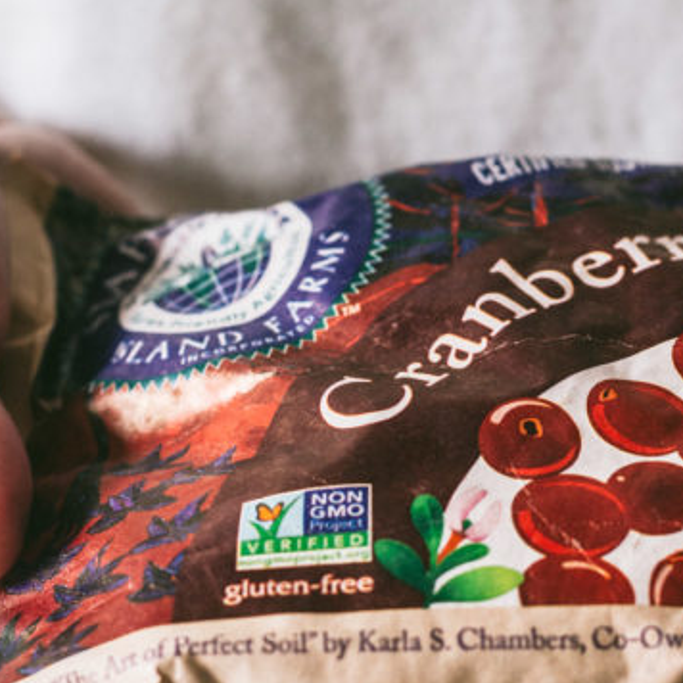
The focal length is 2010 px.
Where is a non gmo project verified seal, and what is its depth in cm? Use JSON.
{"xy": [307, 526], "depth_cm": 31.5}
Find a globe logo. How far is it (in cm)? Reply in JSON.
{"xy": [221, 269], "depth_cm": 36.9}
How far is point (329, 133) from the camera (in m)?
0.415
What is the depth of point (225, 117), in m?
0.412
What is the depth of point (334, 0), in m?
0.405
